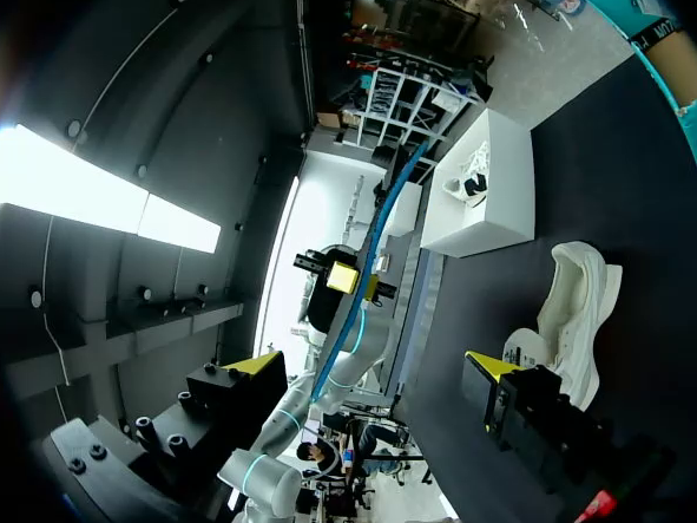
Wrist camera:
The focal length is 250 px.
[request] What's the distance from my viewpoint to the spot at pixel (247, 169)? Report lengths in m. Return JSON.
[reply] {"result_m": 4.19}
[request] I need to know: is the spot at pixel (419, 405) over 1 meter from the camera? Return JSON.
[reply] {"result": false}
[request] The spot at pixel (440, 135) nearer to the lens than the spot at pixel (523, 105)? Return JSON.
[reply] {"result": false}
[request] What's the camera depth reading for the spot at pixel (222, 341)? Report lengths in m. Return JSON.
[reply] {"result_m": 4.62}
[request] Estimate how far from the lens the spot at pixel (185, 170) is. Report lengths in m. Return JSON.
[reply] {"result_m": 2.54}
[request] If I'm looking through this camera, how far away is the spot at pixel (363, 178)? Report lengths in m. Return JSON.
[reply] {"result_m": 4.26}
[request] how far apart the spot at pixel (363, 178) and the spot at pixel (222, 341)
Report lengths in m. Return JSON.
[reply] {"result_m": 4.36}
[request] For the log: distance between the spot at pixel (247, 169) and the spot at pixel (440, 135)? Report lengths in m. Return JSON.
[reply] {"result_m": 3.51}
